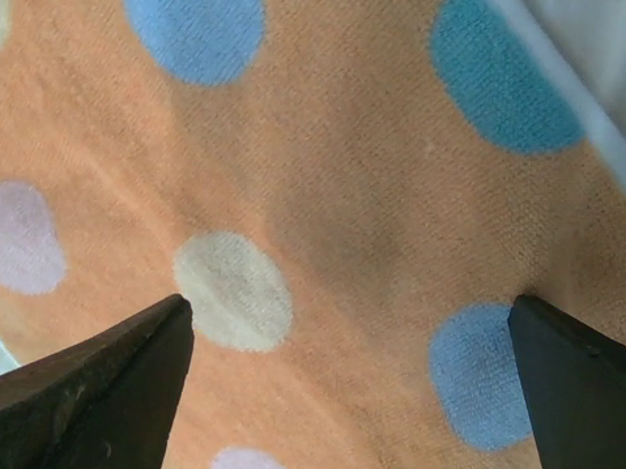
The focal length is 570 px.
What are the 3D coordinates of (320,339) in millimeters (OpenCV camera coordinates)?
(3, 34, 185)

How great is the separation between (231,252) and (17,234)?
97 millimetres

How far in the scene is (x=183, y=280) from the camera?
203mm

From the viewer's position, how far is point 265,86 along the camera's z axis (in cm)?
15.9

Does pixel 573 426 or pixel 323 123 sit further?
pixel 323 123

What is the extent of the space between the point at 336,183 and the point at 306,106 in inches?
0.90

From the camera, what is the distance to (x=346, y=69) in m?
0.146

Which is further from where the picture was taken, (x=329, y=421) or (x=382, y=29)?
(x=329, y=421)

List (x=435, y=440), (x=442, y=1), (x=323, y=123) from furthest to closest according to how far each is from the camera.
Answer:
(x=435, y=440) > (x=323, y=123) > (x=442, y=1)

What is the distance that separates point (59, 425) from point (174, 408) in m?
0.052

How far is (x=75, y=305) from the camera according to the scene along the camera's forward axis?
0.231 metres

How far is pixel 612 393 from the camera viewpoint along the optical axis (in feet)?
0.284

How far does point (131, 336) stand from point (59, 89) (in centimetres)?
11.4

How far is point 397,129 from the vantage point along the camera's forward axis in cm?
14.7

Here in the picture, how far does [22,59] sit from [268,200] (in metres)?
0.098

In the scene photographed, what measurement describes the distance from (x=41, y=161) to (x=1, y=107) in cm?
2.3

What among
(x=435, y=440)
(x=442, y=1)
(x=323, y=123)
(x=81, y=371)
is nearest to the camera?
(x=81, y=371)

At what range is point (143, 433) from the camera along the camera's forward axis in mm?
118

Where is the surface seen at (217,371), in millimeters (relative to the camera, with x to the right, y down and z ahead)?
(-34, 50, 212)

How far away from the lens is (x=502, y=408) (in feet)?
0.539

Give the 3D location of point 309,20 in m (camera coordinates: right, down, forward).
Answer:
(-0.001, -0.055, 0.146)

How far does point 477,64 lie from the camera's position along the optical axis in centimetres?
13.1

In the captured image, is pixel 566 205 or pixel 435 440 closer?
pixel 566 205
